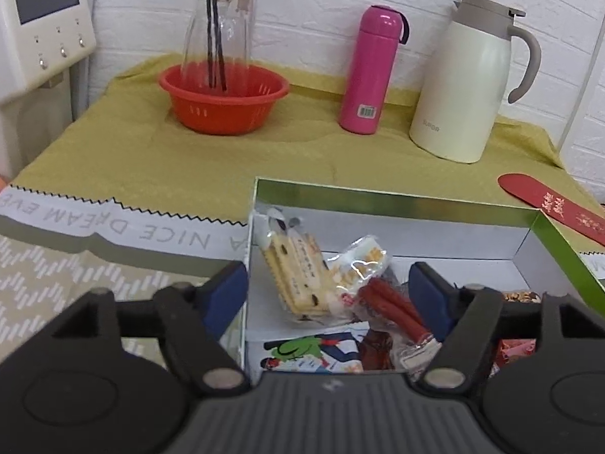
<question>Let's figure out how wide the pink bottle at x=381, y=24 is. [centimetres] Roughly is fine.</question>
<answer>roughly 6 centimetres</answer>
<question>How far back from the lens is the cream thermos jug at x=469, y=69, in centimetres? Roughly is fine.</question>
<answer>roughly 52 centimetres</answer>
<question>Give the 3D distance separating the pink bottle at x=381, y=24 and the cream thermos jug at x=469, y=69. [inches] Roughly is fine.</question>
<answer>roughly 6 inches</answer>
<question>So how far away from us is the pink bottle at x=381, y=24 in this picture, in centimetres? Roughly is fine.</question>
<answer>roughly 51 centimetres</answer>
